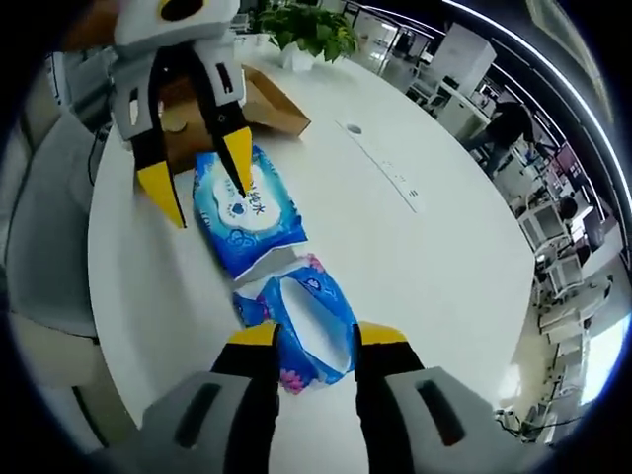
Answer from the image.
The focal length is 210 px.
the depth at the brown cardboard box located at <265, 107>?
A) 22.6 in
B) 10.4 in
B) 10.4 in
How far is the soft blue plastic wipes packs located at <247, 209> away from the brown cardboard box located at <265, 107>?
A) 6.4 in
B) 9.4 in
A) 6.4 in
How much extra distance from the camera does the spot at <446, 101> have compared with the spot at <216, 355>?
A) 52.3 in
B) 74.8 in
C) 106.9 in
B) 74.8 in
What distance separates the soft blue plastic wipes packs located at <247, 209> from the camera?
A) 9.3 in
B) 4.3 in
C) 20.2 in
A) 9.3 in
Compute the depth of the spot at <411, 324> in camera coordinates.
A) 6.4 in
B) 10.1 in
B) 10.1 in
Which is nearer in depth, the spot at <343, 362> or the spot at <276, 119>?
A) the spot at <343, 362>
B) the spot at <276, 119>
A) the spot at <343, 362>
Distance of the spot at <267, 176> from the lens?
A) 10.5 in
B) 29.4 in
C) 17.6 in
D) 49.2 in
A) 10.5 in
What is the distance between the spot at <216, 355> and the spot at <411, 324>, measured point to point?
A) 32.9 in
B) 5.6 in
C) 18.2 in
D) 10.1 in
D) 10.1 in
